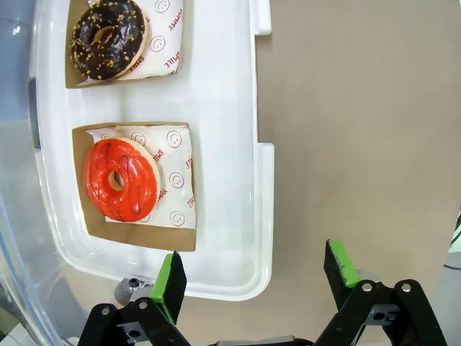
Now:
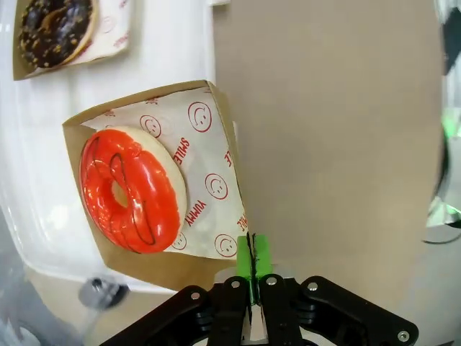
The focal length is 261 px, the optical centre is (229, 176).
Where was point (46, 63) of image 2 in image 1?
[99, 76]
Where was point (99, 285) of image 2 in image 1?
[136, 285]
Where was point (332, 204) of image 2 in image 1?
[361, 225]
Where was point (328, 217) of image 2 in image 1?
[357, 237]
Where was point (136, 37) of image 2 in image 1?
[186, 58]
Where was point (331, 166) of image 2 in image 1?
[363, 189]
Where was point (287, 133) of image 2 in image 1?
[324, 156]
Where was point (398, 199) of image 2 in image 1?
[424, 223]
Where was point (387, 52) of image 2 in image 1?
[421, 81]
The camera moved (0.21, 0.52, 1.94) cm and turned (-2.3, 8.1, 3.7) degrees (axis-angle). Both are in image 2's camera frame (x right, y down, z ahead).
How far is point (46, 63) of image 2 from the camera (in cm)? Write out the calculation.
In image 1: (99, 76)
Lens distortion: too large to triangulate
Depth ≈ 18.4 cm
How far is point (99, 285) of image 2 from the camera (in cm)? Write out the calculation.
In image 1: (136, 285)
Lens distortion: too large to triangulate
Depth ≈ 24.1 cm
